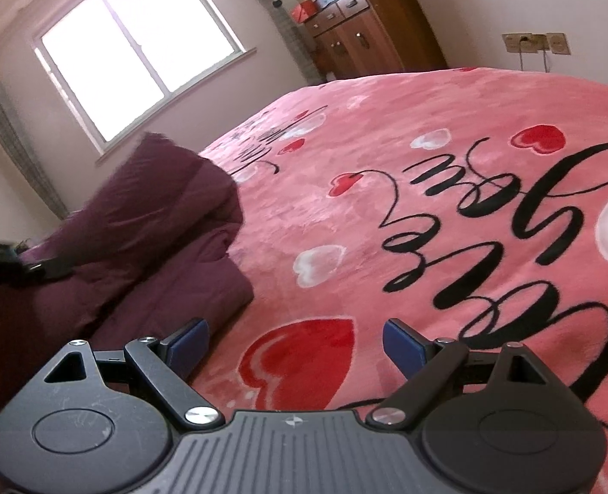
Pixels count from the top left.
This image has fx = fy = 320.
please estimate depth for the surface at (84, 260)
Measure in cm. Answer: 23.7 cm
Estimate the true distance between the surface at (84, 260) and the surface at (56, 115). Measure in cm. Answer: 267.0 cm
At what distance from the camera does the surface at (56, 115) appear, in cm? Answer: 185.7 cm
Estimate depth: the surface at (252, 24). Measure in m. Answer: 1.966 m
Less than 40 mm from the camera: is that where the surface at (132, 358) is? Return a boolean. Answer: false
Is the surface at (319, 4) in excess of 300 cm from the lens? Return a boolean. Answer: false
